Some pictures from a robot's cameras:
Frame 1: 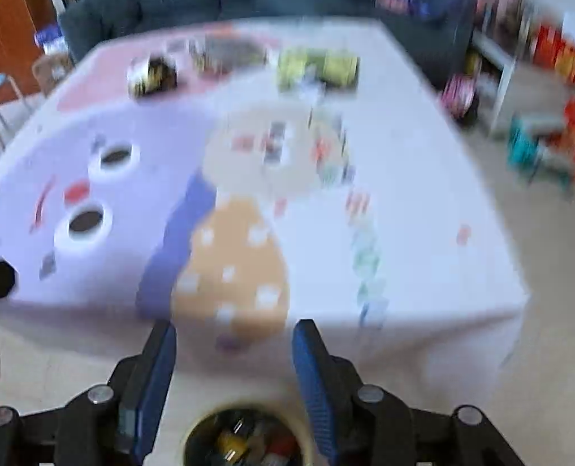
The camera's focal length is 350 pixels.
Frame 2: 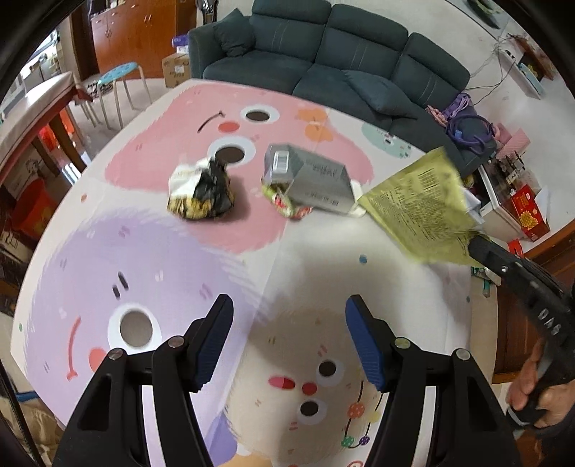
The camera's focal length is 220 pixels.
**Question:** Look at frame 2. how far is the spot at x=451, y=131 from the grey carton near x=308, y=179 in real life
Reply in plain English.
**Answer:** About 1506 millimeters apart.

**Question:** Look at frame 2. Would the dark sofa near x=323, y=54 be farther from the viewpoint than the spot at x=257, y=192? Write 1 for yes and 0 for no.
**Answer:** 1

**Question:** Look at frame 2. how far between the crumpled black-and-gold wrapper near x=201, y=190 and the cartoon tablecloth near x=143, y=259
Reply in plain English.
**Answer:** It comes to 98 millimeters.

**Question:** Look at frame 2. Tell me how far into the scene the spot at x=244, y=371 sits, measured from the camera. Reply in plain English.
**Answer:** Approximately 171 millimeters.

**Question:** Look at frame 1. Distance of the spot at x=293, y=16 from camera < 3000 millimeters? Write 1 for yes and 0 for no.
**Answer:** 1

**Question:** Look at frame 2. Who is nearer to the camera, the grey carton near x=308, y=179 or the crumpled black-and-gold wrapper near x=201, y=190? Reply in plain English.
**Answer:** The crumpled black-and-gold wrapper, I think.

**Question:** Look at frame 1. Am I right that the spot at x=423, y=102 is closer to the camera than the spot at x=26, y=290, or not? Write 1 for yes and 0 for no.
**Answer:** 0

